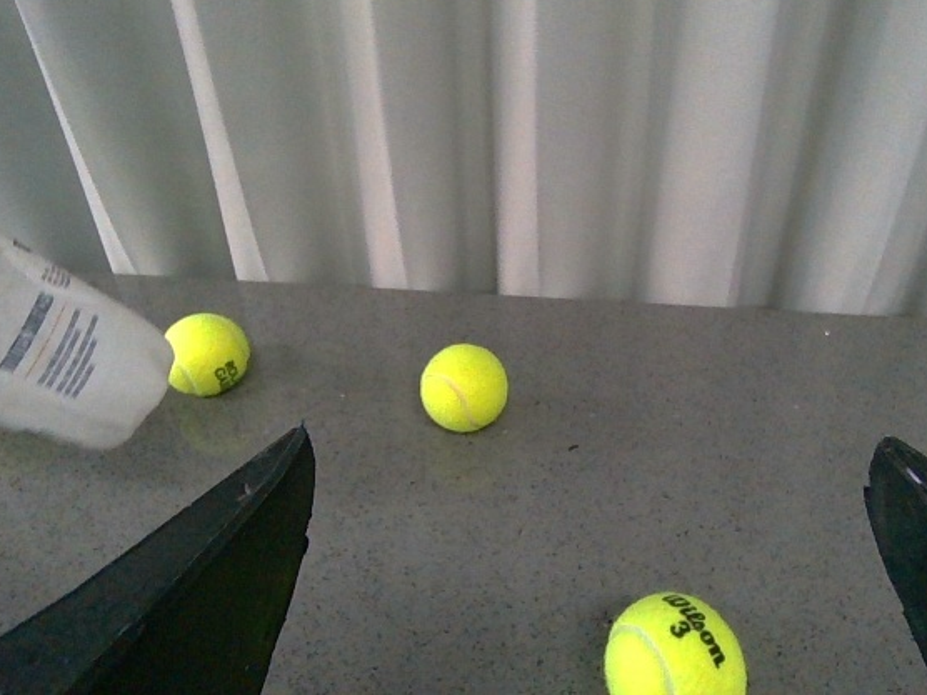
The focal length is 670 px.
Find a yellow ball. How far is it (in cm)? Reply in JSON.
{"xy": [671, 645], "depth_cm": 30.3}
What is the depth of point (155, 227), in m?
0.724
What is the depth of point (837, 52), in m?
0.601
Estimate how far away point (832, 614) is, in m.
0.387
